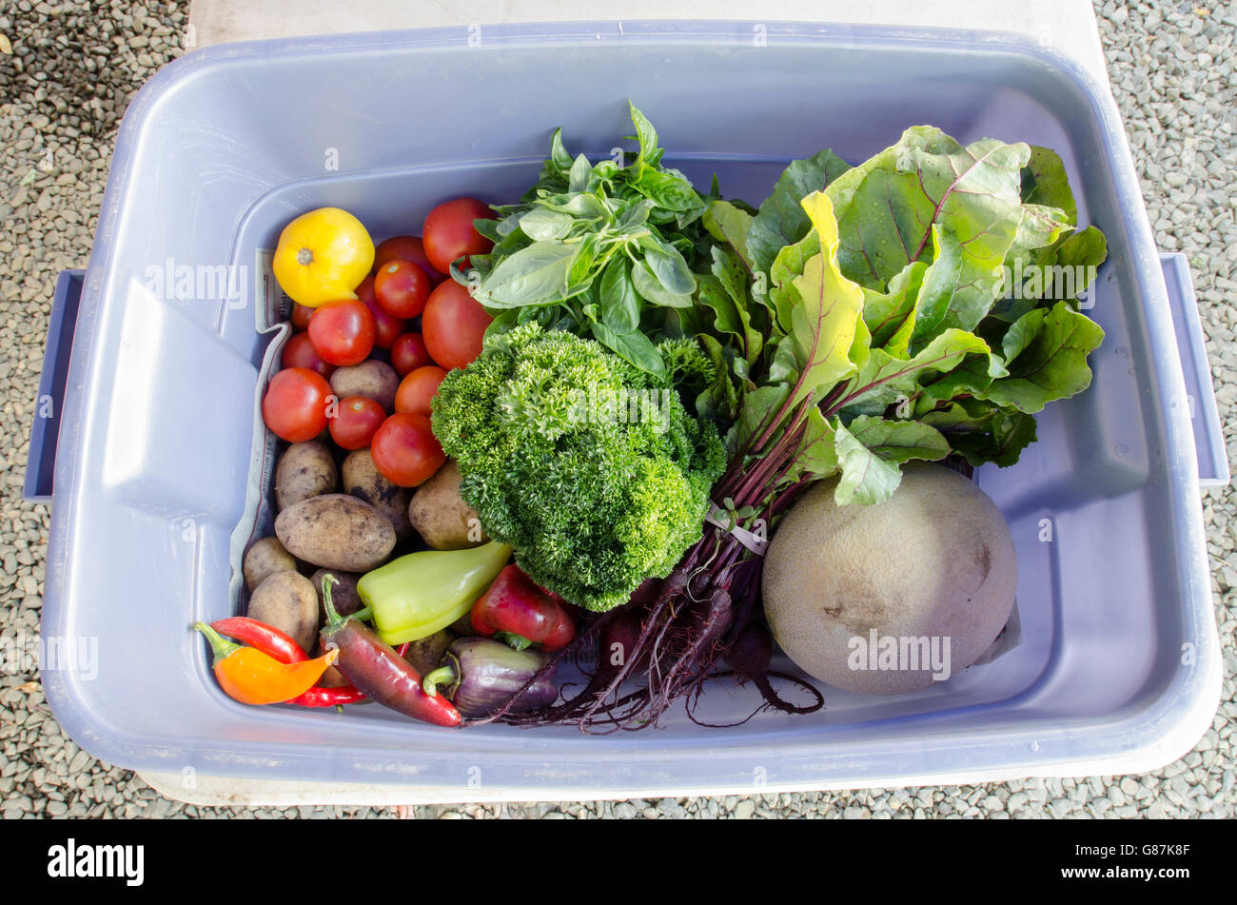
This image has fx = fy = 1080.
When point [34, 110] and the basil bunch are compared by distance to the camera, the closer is the basil bunch.
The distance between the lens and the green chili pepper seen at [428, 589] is 73.2 centimeters.
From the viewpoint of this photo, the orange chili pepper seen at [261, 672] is 69.2 centimeters away.
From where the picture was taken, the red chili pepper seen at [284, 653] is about 70.8 centimeters away.
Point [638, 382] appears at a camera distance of 65.0 centimeters.
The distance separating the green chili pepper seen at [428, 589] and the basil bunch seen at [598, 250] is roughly 25.7 centimeters.
